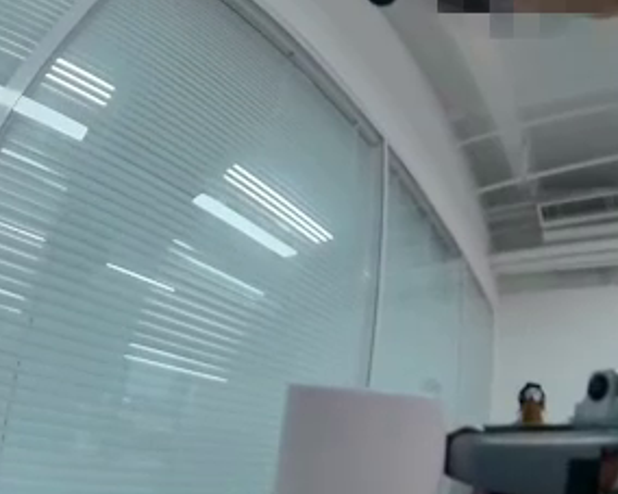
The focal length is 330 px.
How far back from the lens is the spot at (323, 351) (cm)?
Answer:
93
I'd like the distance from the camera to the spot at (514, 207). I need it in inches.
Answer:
131
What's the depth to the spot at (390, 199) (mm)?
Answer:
1552
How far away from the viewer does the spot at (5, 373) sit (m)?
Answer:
0.32
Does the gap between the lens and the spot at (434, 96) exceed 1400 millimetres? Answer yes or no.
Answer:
yes
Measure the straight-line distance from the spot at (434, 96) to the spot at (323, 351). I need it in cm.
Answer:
247
